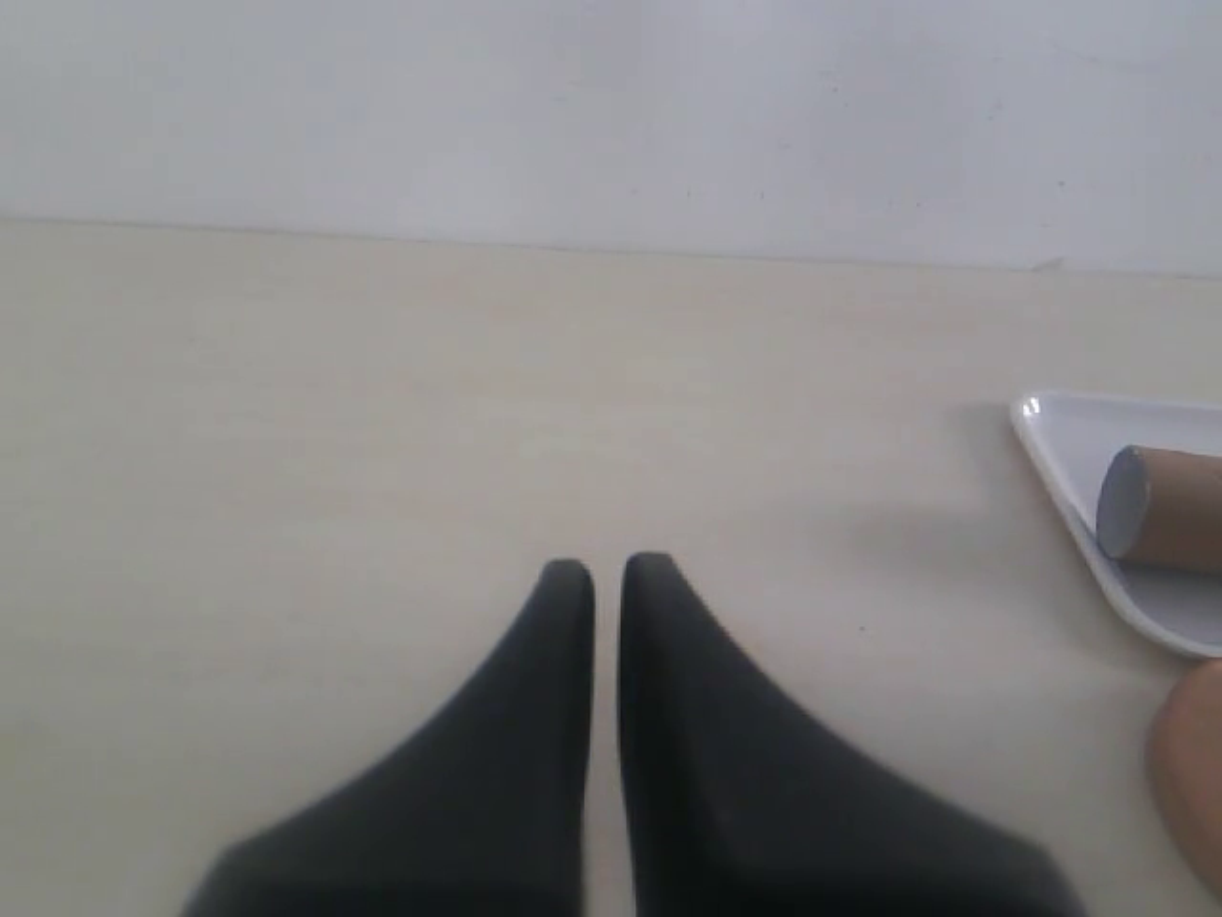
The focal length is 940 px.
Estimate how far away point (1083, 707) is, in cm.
34.6
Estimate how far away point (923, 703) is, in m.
0.344
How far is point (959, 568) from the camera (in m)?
0.407
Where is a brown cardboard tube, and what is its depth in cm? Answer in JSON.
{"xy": [1159, 497], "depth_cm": 37.7}
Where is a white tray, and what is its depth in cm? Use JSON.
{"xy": [1072, 434], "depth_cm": 50.3}
